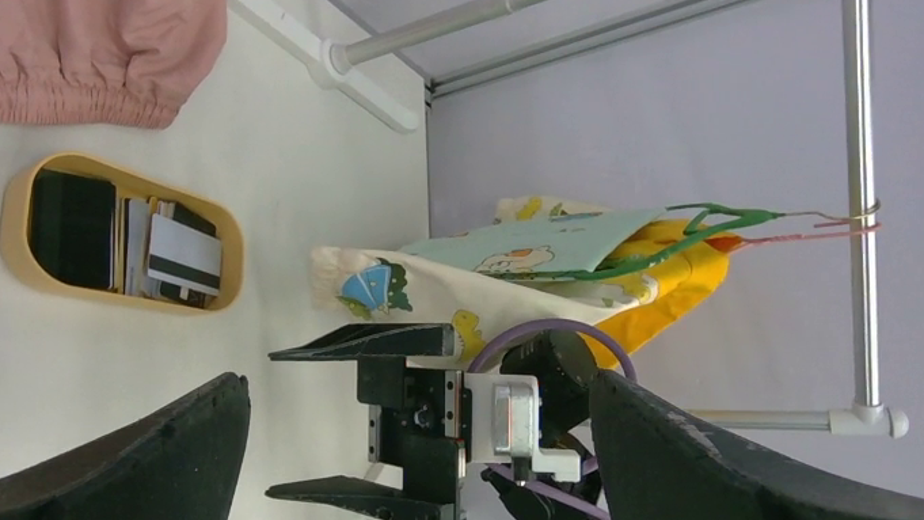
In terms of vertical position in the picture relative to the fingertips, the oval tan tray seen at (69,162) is further up.
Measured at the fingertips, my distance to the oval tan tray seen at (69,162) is 40 cm.
